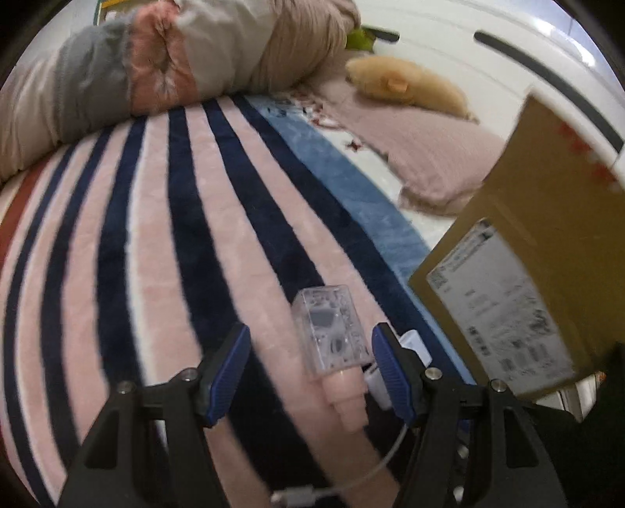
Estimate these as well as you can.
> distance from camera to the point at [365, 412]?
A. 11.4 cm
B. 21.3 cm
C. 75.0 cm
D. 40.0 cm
A
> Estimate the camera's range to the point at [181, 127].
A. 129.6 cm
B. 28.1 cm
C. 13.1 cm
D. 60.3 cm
B
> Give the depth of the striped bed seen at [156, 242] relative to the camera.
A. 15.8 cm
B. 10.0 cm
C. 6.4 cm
A
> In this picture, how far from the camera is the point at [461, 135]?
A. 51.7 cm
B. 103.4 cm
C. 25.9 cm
C
